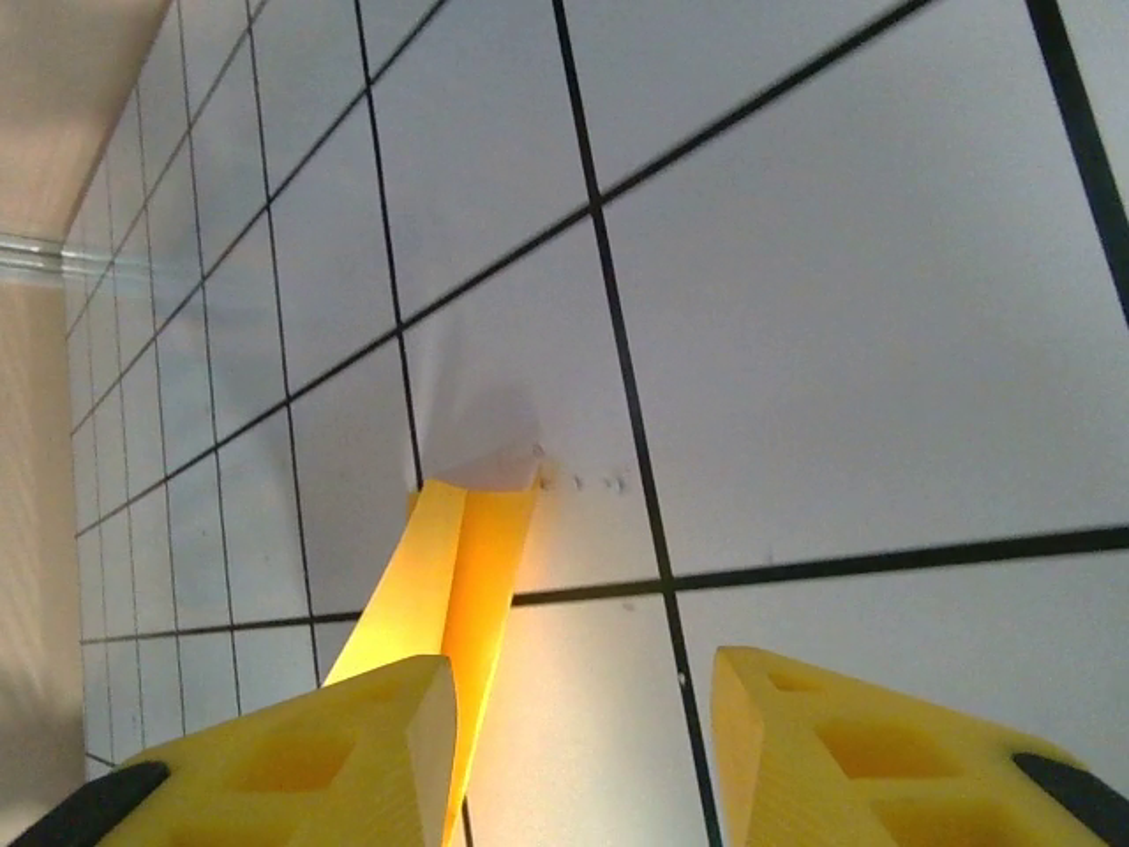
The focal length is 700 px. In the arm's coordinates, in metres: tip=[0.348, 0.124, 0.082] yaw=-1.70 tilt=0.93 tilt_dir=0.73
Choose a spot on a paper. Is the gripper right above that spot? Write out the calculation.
Paper: at (463, 565)
Spot straight below the gripper: (821, 617)
Gap right in the image ≈ -0.102 m
Gap up in the image ≈ 0.005 m
Image right, in the arm's axes = (cos(yaw), sin(yaw)) = (cos(-1.70), sin(-1.70)) = (-0.129, -0.992)
Image up, in the arm's axes = (-sin(yaw), cos(yaw)) = (0.992, -0.129)
Move = gap right × image right + gap up × image up = -0.102 × (-0.129, -0.992) + 0.005 × (0.992, -0.129) = (0.018, 0.101) m
Goal = tip + move = (0.348, 0.124) + (0.018, 0.101) = (0.366, 0.225) m
Distance to move = √(0.018² + 0.101²) = 0.103 m
Lined up (within 0.02 m)? 0.103 ≥ 0.02, so no
